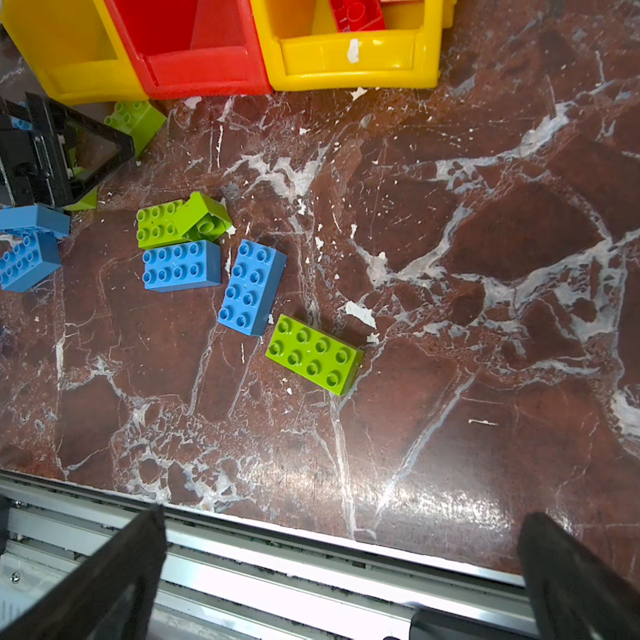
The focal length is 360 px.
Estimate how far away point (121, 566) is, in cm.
7.6
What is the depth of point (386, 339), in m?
0.26
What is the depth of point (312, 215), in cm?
28.1
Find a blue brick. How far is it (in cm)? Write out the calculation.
Location: (260, 265)
Edge pixels: (228, 281), (274, 296)
Apparent size = √((274 − 228)² + (296 − 281)²) = 48 px
True size ≈ 3.7 cm
Depth = focal length × true size ÷ apparent size = 360 × 3.7 ÷ 48 = 27.8 cm
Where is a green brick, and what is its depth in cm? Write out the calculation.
Location: (309, 352)
Edge pixels: (272, 337), (355, 375)
Apparent size = √((355 − 272)² + (375 − 337)²) = 91 px
True size ≈ 6.6 cm
Depth = focal length × true size ÷ apparent size = 360 × 6.6 ÷ 91 = 26.1 cm
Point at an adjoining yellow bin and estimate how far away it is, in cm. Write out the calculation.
Location: (313, 56)
Edge pixels: (261, 45), (440, 45)
Apparent size = 440 − 261 = 179 px
True size ≈ 11.9 cm
Depth = focal length × true size ÷ apparent size = 360 × 11.9 ÷ 179 = 23.9 cm
